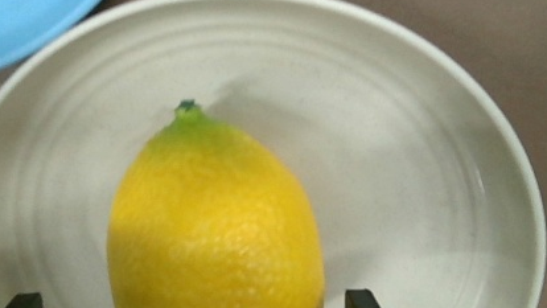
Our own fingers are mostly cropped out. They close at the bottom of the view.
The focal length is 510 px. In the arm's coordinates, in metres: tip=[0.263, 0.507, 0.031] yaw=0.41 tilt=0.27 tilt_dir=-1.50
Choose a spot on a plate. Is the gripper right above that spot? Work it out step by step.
Plate: at (439, 176)
Where the gripper would land: (196, 297)
Error right in the picture ≈ 0.079 m
Error up in the picture ≈ 0.032 m
Picture right, in the arm's axes = (cos(yaw), sin(yaw)) = (cos(0.41), sin(0.41)) = (0.917, 0.399)
Picture up, in the arm's axes = (-sin(yaw), cos(yaw)) = (-0.399, 0.917)
Move = error right × picture right + error up × picture up = 0.079 × (0.917, 0.399) + 0.032 × (-0.399, 0.917) = (0.060, 0.061) m
Target = tip + move = (0.263, 0.507) + (0.060, 0.061) = (0.323, 0.568) m
Distance to move = √(0.060² + 0.061²) = 0.086 m
Lined up (within 0.02 m)? 0.086 ≥ 0.02, so no
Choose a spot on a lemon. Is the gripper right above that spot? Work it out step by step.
Lemon: at (216, 263)
Where the gripper would land: (196, 297)
Error right in the picture ≈ 0.009 m
Error up in the picture ≈ 0.028 m
Picture right, in the arm's axes = (cos(yaw), sin(yaw)) = (cos(0.41), sin(0.41)) = (0.917, 0.399)
Picture up, in the arm's axes = (-sin(yaw), cos(yaw)) = (-0.399, 0.917)
Move = error right × picture right + error up × picture up = 0.009 × (0.917, 0.399) + 0.028 × (-0.399, 0.917) = (-0.003, 0.029) m
Target = tip + move = (0.263, 0.507) + (-0.003, 0.029) = (0.260, 0.536) m
Distance to move = √((-0.003)² + 0.029²) = 0.029 m
Lined up (within 0.02 m)? 0.029 ≥ 0.02, so no
